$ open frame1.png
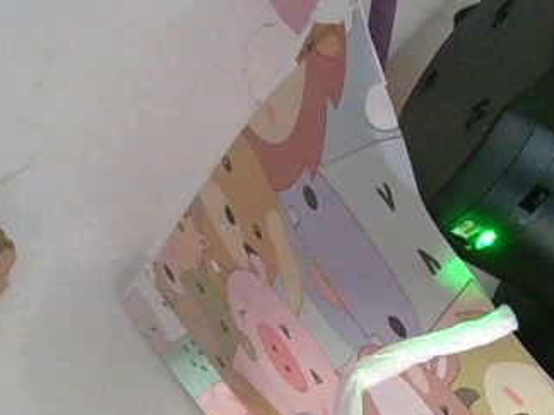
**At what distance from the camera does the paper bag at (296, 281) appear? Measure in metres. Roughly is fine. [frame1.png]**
Roughly 0.19 meters.

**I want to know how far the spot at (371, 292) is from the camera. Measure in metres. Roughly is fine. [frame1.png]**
Close to 0.16 meters.

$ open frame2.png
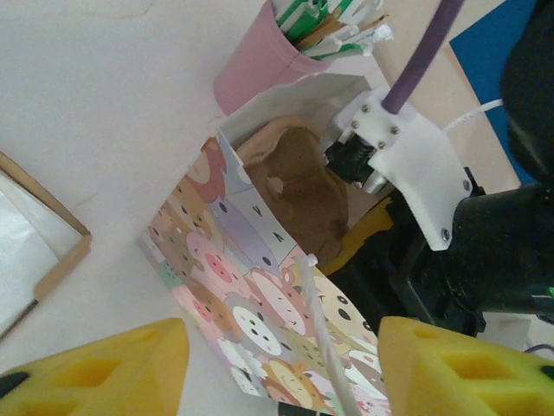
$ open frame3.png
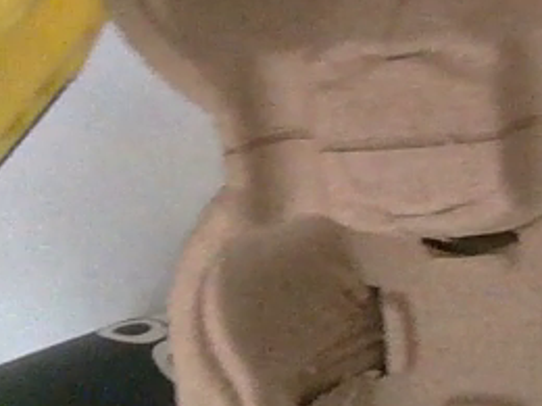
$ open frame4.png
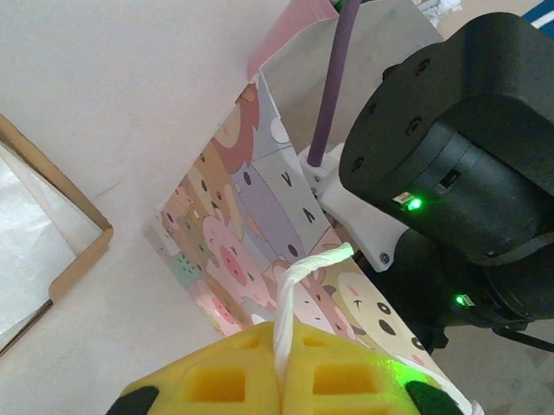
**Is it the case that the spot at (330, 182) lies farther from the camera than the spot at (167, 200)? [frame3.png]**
nope

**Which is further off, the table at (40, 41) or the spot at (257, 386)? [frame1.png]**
Farther: the table at (40, 41)

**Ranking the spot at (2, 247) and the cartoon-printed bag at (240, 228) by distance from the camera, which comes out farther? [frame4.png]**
I'd go with the spot at (2, 247).

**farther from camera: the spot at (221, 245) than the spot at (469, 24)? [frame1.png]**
yep

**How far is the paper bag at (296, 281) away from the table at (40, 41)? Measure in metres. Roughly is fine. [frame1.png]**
Best guess: 0.26 meters.

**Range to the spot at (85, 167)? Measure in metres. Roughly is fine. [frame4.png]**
I'd say 0.35 meters.

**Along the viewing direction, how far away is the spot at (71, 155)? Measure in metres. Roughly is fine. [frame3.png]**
It's about 0.28 meters away.

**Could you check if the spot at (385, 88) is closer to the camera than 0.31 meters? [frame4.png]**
yep

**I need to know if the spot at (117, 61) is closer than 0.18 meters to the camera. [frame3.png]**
nope

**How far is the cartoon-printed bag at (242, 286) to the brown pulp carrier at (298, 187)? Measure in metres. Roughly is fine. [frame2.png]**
Just about 0.09 meters.

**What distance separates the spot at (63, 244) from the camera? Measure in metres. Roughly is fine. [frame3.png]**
Looks like 0.30 meters.

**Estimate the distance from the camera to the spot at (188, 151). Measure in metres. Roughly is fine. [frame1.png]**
Roughly 0.41 meters.

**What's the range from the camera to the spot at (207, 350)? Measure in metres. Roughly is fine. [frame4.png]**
About 0.08 meters.

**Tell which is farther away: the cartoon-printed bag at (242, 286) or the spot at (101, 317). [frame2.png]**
Probably the spot at (101, 317).

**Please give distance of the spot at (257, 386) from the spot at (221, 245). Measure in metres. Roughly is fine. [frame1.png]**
Just about 0.07 meters.

